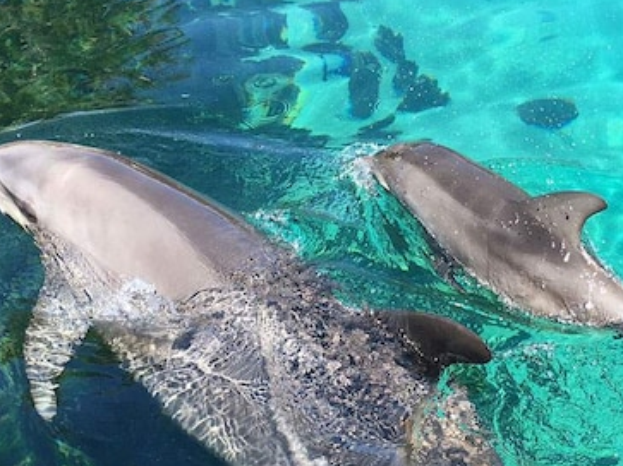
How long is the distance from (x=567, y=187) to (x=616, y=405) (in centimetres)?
258

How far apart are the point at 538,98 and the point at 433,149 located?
69.0 inches

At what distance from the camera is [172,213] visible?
559 centimetres

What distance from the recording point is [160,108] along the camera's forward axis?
798 cm

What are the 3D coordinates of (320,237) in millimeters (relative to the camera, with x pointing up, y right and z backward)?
(-35, 65, -6410)

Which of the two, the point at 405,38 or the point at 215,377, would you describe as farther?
the point at 405,38

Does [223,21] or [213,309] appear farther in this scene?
[223,21]

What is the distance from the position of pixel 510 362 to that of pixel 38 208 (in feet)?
10.2

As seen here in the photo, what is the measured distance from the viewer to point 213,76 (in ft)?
28.3

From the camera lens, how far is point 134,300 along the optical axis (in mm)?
5492

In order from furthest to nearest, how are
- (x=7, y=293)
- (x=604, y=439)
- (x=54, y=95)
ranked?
(x=54, y=95) → (x=7, y=293) → (x=604, y=439)

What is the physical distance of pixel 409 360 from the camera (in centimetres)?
471

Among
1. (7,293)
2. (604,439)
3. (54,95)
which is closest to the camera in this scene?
(604,439)

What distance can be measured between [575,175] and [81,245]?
361 cm

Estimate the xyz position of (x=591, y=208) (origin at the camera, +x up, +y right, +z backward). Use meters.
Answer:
(0.15, 1.64, -5.50)

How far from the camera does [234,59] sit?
8976 millimetres

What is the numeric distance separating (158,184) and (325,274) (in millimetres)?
1128

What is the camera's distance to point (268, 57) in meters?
9.07

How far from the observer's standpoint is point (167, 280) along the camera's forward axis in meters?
5.38

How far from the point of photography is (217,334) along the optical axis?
513cm

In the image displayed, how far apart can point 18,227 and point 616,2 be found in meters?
5.90

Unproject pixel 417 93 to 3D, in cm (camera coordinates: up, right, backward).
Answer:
(120, 93, -841)

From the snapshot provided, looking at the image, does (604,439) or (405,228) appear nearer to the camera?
(604,439)
